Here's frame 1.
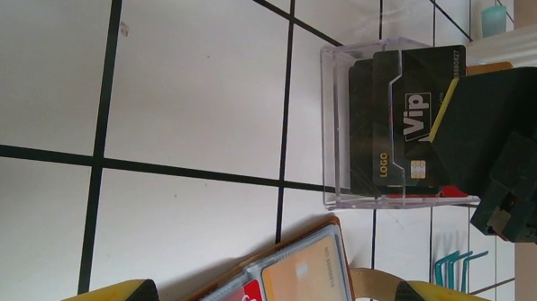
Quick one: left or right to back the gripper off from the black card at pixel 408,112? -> Left.
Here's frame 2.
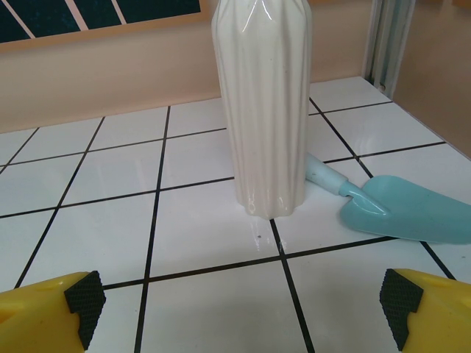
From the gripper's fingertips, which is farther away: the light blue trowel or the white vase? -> The light blue trowel.
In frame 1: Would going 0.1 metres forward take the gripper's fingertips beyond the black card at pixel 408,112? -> No.
